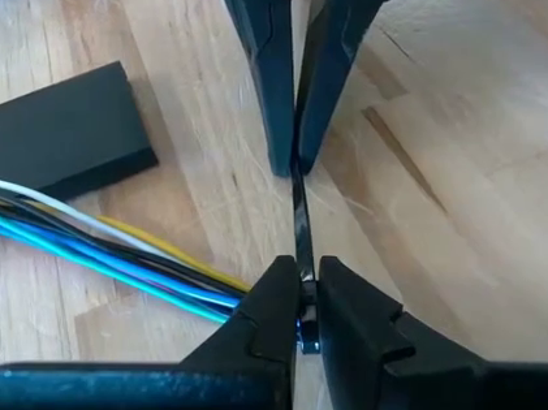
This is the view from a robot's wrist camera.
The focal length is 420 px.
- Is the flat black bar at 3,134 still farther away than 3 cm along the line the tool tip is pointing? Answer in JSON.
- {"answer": true}
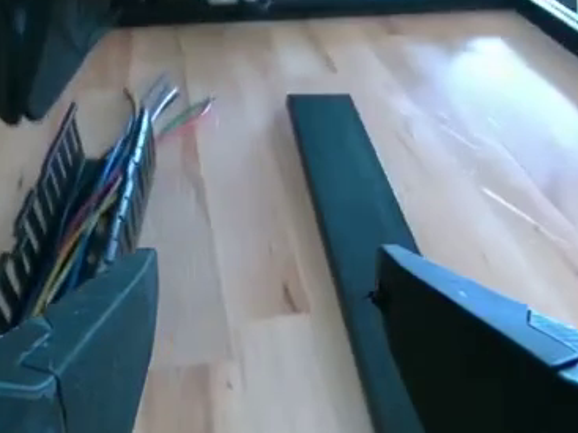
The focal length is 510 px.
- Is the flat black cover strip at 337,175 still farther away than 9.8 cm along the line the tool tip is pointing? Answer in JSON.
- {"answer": true}
